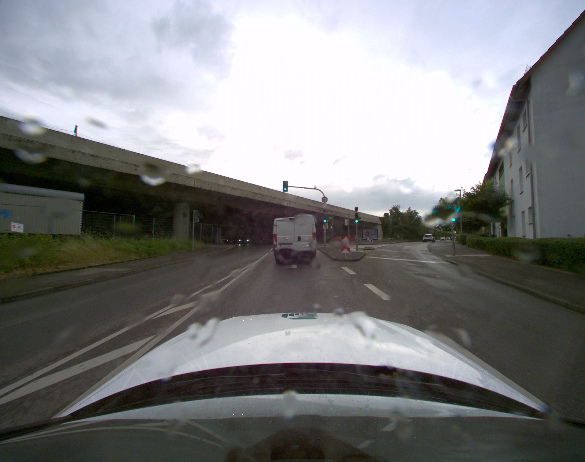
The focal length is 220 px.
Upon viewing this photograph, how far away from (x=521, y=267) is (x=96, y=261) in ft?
57.7

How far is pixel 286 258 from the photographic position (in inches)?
422

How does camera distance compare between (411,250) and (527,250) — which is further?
(411,250)

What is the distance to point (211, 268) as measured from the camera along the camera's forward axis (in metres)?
9.45

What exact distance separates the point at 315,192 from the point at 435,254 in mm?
11181

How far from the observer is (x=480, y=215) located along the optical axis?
1761cm

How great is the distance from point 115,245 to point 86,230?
1612mm

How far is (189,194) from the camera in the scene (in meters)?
22.5

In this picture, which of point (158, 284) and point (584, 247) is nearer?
point (158, 284)

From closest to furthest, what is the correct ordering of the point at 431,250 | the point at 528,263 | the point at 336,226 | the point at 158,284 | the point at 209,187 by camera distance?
the point at 158,284
the point at 528,263
the point at 431,250
the point at 209,187
the point at 336,226

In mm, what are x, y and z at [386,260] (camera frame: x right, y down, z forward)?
(4698, 1620, 11481)

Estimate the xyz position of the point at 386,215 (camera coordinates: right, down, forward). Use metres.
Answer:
(24.08, -3.60, 58.30)

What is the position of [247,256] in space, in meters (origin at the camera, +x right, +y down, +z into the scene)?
(-3.10, 1.70, 13.86)

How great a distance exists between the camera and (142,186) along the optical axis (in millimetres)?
19389

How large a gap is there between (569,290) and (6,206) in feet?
70.7

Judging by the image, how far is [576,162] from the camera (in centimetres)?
1011

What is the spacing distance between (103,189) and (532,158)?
29.0m

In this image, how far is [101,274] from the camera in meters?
7.57

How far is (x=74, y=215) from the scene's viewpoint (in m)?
12.4

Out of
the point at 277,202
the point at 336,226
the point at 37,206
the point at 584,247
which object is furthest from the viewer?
the point at 336,226

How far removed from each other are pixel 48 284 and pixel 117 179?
50.2 ft

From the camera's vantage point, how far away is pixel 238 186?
78.4ft
